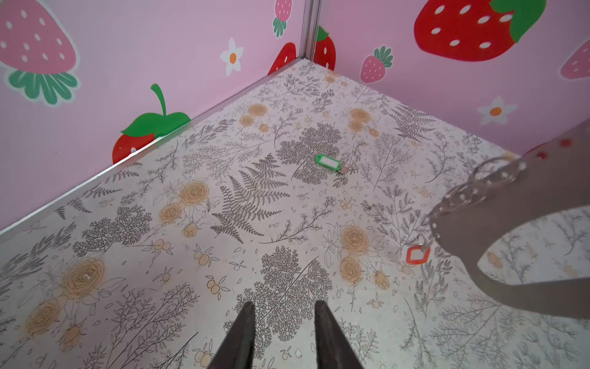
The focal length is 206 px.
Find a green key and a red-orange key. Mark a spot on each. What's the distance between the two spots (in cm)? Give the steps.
Green key: pixel (327, 163), depth ≈ 35.7 cm
Red-orange key: pixel (416, 254), depth ≈ 28.3 cm
Gap in the image plane ≈ 16.6 cm
Depth gap = 35.7 - 28.3 = 7.4 cm
Total distance = √(gap in the image plane² + depth gap²) = √(16.6² + 7.4²) = 18.2 cm
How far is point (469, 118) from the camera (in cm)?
48.6
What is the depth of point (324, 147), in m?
0.383
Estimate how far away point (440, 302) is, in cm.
25.1
